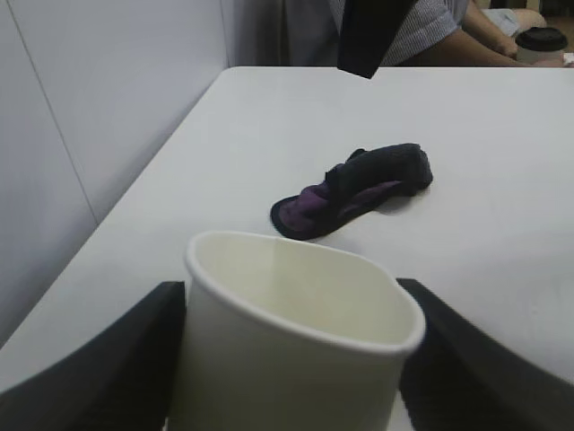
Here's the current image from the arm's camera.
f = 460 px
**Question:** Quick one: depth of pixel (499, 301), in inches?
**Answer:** 13.1

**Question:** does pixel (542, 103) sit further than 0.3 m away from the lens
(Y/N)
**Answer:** Y

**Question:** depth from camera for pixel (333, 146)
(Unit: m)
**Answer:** 0.509

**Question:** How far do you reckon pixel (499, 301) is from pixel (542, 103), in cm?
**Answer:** 32.2

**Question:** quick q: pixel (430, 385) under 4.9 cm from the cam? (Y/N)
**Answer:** N

